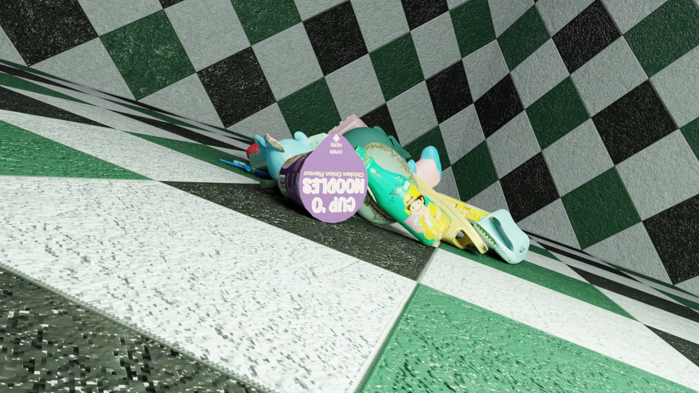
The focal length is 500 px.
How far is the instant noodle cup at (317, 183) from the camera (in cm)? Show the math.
Opposite edges: (285, 197), (357, 154)
True size across the line of sight: about 13.6 cm
Size in pixels = sqrt((357 - 285)^2 + (197 - 154)^2) = 84 px
Distance from the camera = focal length * true size / size in pixels = 500 * 13.6 / 84 = 81.0 cm
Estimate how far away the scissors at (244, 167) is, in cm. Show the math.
Opposite edges: (219, 158), (268, 177)
True size across the line of sight: about 11.4 cm
Size in pixels = sqrt((268 - 219)^2 + (177 - 158)^2) = 53 px
Distance from the camera = focal length * true size / size in pixels = 500 * 11.4 / 53 = 107.5 cm
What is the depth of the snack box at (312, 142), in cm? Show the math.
Opposite edges: (246, 153), (327, 136)
True size across the line of sight: about 19.7 cm
Size in pixels = sqrt((327 - 246)^2 + (153 - 136)^2) = 83 px
Distance from the camera = focal length * true size / size in pixels = 500 * 19.7 / 83 = 118.7 cm
